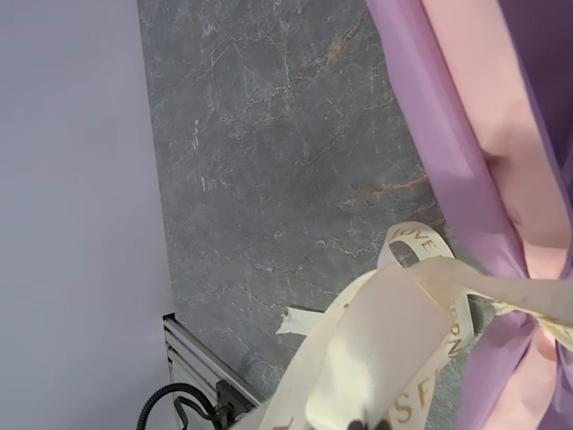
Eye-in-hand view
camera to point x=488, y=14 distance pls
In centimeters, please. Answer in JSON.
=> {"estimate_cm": 10.3}
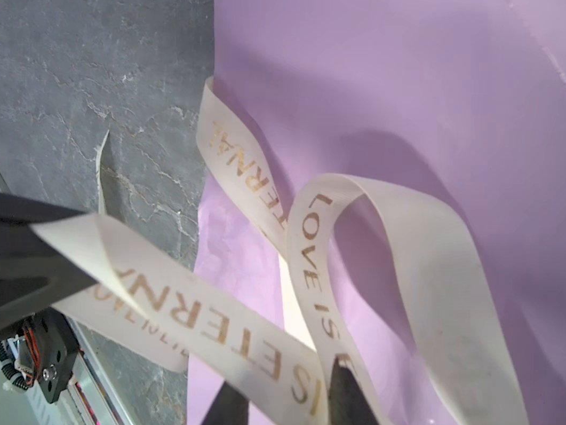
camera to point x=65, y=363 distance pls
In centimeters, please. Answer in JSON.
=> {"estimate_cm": 32.8}
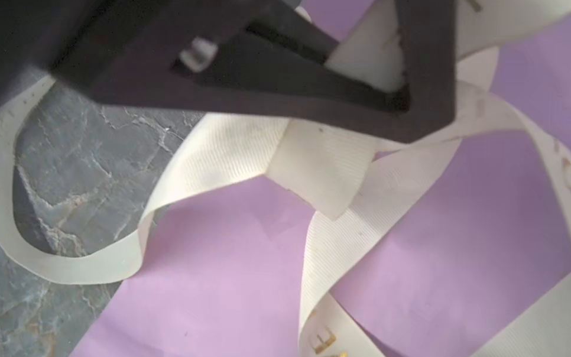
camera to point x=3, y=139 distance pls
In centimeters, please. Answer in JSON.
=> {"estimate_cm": 27.9}
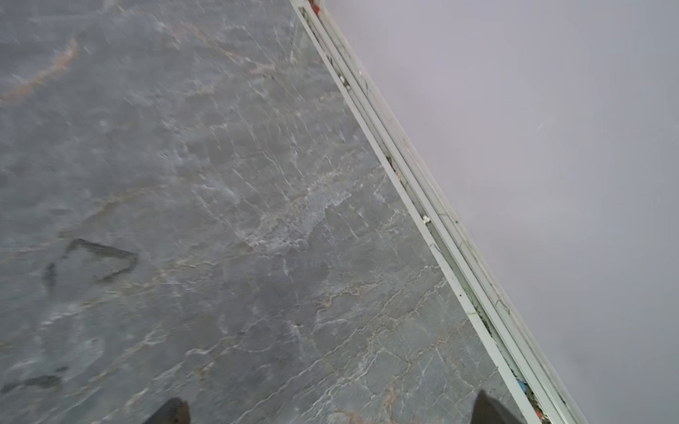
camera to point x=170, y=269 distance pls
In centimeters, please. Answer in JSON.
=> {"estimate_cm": 21.2}
